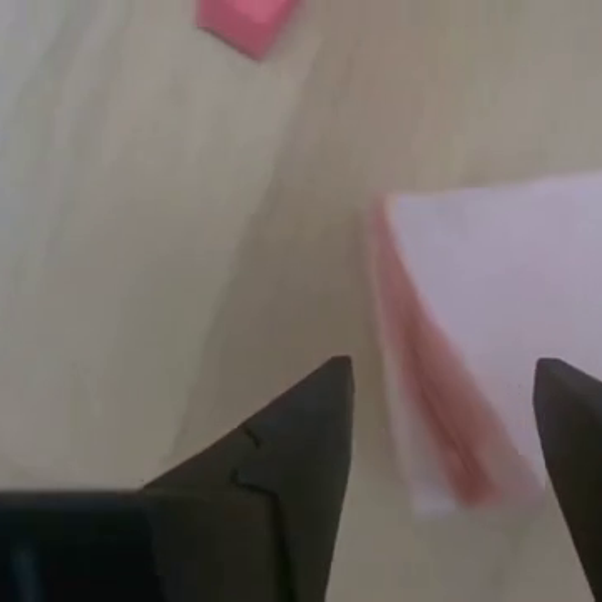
How should I move — left/right, up/down — so the gripper aims at the pink eraser located at [244, 34]? Give it in cm. 4.4 cm left and 7.0 cm up in the gripper frame.
Estimate the camera's range to the pink eraser located at [244, 34]. Give it in cm. I'd say 13.1 cm.
